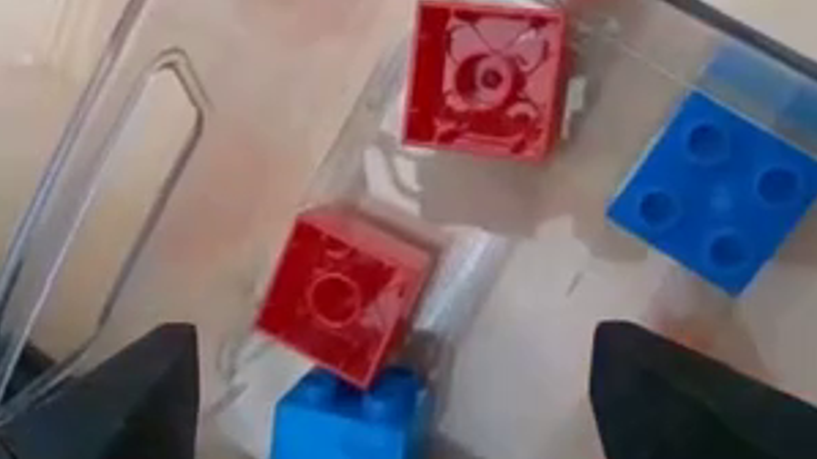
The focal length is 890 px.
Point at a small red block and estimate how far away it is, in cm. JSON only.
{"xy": [348, 274], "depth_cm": 20.8}
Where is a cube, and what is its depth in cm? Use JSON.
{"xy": [719, 192], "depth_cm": 17.7}
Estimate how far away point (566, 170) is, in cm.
21.1
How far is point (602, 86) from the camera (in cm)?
20.5
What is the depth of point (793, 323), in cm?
19.9
